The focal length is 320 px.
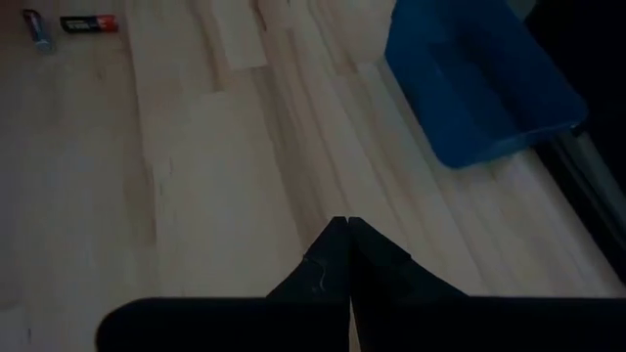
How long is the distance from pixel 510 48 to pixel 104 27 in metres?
0.432

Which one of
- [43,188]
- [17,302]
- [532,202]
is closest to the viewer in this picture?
[17,302]

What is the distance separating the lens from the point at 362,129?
0.325 metres

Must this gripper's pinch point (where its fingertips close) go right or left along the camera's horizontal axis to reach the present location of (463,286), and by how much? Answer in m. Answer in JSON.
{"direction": "right", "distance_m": 0.116}

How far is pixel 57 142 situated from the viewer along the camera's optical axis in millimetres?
276

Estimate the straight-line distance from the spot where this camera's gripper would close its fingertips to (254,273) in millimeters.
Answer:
165

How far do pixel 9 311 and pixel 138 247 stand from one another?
0.088 metres

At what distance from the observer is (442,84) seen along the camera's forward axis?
0.287m

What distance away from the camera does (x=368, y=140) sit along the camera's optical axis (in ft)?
1.054

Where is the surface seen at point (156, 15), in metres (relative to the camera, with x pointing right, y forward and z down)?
(-0.179, 0.354, -0.185)

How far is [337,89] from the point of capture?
13.52 inches

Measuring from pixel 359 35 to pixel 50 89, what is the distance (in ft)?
1.079

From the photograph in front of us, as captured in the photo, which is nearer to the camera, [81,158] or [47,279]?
[47,279]

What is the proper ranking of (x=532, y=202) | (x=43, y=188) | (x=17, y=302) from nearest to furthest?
(x=17, y=302) → (x=43, y=188) → (x=532, y=202)

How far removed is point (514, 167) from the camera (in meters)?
0.332

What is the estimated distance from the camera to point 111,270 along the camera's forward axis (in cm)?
23.9

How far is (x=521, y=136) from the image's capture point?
0.882 ft

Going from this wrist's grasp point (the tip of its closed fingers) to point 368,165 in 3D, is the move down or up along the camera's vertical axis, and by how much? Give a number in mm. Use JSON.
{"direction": "up", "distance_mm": 31}

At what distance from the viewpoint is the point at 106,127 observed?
0.288m

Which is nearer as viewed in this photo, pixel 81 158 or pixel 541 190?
pixel 81 158

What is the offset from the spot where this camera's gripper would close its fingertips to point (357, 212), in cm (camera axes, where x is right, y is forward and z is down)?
(2.7, 17.8, 1.2)

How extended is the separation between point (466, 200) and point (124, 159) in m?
0.318

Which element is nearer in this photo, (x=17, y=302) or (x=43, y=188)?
(x=17, y=302)

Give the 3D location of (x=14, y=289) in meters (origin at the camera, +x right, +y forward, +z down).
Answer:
(-0.216, 0.225, 0.079)

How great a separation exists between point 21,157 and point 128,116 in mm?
89

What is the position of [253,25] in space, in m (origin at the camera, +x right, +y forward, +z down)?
(-0.072, 0.367, -0.178)

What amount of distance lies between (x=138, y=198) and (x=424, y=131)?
0.280 m
